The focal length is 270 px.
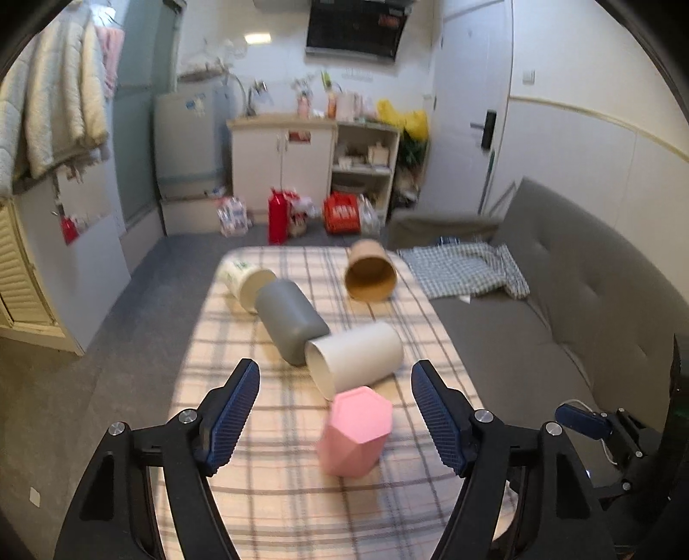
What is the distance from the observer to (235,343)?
0.350m

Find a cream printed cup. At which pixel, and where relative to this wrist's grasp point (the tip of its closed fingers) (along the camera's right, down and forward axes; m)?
(243, 282), offset (-0.132, -0.053, 0.237)

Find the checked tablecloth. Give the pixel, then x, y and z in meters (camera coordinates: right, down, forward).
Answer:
(276, 487), at (-0.058, 0.190, 0.207)

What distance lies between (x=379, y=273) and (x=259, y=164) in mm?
1552

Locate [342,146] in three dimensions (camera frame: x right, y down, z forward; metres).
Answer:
(0.054, -1.141, 1.804)

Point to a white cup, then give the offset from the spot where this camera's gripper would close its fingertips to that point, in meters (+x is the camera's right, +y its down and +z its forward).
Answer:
(353, 360), offset (0.020, 0.034, 0.143)

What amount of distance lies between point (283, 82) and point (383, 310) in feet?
6.907

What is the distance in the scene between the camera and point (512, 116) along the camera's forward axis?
2.982 ft

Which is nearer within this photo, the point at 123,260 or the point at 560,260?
the point at 560,260

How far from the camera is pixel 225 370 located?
0.313 metres

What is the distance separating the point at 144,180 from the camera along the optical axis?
1.320 m

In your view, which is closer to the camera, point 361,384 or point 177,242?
point 361,384

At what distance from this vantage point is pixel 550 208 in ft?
2.473

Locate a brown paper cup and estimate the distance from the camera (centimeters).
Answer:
(370, 276), 51.0 centimeters

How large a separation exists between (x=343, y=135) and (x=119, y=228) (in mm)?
1698

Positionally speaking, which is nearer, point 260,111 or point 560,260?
point 560,260

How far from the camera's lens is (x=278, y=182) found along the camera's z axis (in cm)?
173.0

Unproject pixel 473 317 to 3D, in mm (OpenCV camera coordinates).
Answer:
(441, 72, 762)

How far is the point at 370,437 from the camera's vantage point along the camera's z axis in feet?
0.578

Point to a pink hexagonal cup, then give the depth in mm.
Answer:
(355, 431), 179 mm

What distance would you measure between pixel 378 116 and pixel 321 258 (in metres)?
1.749

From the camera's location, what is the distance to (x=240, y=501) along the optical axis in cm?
18.8

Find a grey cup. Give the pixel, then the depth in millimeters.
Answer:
[291,321], 312 millimeters
